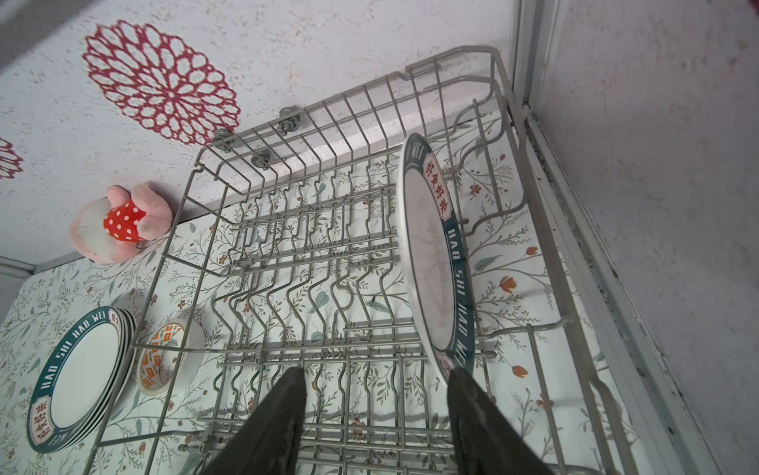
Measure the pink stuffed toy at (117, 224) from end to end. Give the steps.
Actual span ≈ 17.3 cm
Opposite edges: (80, 252), (157, 194)
Span in pixels = √((157 − 80)² + (252 − 194)²) = 96 px
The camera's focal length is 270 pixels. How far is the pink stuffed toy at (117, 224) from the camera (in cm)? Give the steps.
Distance = focal length × actual span ÷ span in pixels = 270 × 17.3 ÷ 96 = 48.7 cm
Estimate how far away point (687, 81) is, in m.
0.17
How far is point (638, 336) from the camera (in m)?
0.25
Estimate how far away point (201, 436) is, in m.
0.32
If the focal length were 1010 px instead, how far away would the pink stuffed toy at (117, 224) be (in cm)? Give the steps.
Distance = focal length × actual span ÷ span in pixels = 1010 × 17.3 ÷ 96 = 182.0 cm
